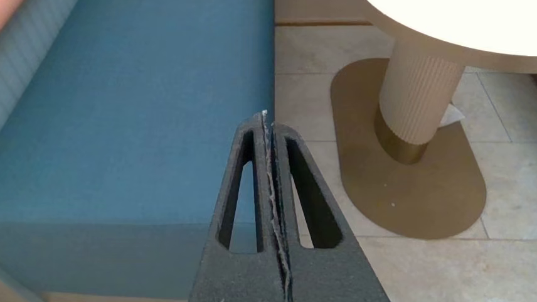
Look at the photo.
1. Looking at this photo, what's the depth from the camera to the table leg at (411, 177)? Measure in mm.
1170 mm
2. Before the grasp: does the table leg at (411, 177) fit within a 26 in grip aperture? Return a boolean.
true
